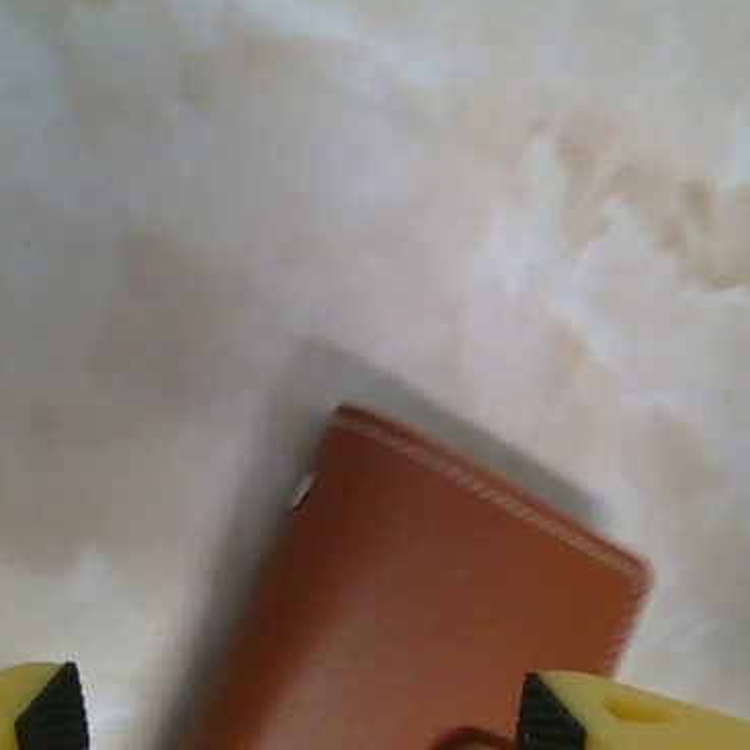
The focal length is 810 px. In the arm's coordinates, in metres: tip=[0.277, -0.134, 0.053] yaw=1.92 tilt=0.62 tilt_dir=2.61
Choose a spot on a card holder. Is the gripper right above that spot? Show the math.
Card holder: at (412, 654)
Spot straight below the gripper: (181, 611)
Gap right in the image ≈ 0.034 m
Gap up in the image ≈ -0.008 m
Image right, in the arm's axes = (cos(yaw), sin(yaw)) = (cos(1.92), sin(1.92)) = (-0.342, 0.940)
Image up, in the arm's axes = (-sin(yaw), cos(yaw)) = (-0.940, -0.342)
Move = gap right × image right + gap up × image up = 0.034 × (-0.342, 0.940) + (-0.008) × (-0.940, -0.342) = (-0.004, 0.035) m
Target = tip + move = (0.277, -0.134) + (-0.004, 0.035) = (0.273, -0.099) m
Length of the move = √((-0.004)² + 0.035²) = 0.035 m
Lined up (within 0.02 m)? 0.035 ≥ 0.02, so no
